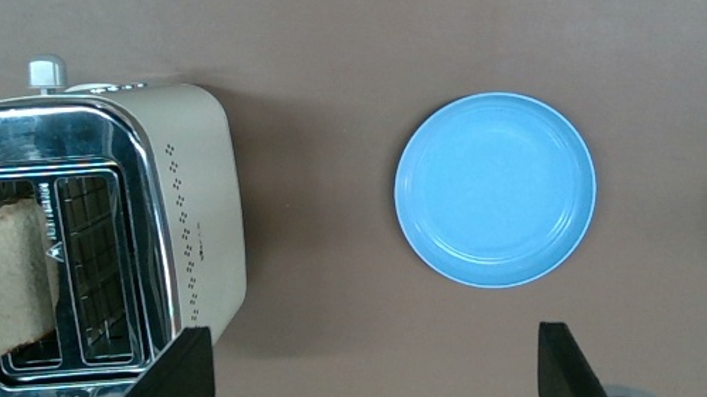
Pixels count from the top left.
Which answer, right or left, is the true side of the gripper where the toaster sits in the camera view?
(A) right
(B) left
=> (B) left
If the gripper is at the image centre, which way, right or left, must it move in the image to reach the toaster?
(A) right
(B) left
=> (B) left
